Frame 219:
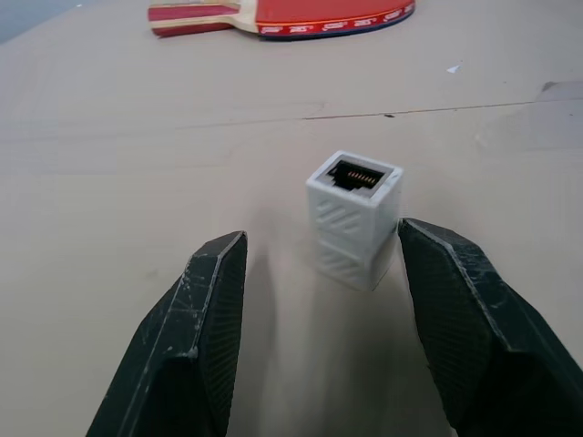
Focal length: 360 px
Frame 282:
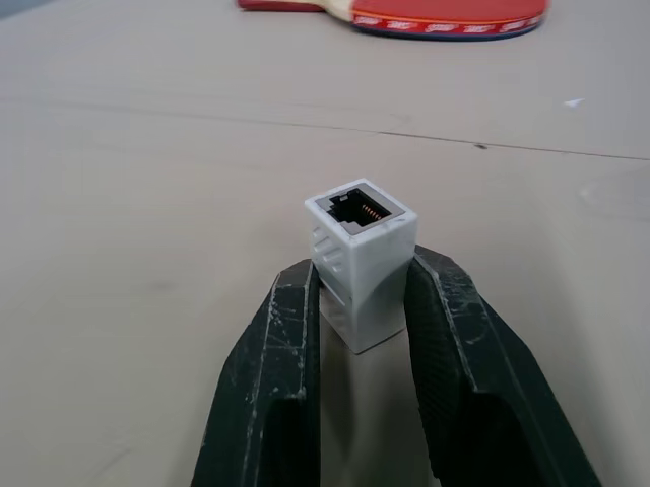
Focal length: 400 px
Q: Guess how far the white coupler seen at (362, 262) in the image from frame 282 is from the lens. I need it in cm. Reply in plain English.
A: Roughly 8.1 centimeters from the viewpoint.
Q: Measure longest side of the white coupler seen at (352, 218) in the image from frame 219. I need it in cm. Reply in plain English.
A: My estimate is 3.7 centimeters.
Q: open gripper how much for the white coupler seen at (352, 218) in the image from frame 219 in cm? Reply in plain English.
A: 2.6 centimeters or so.
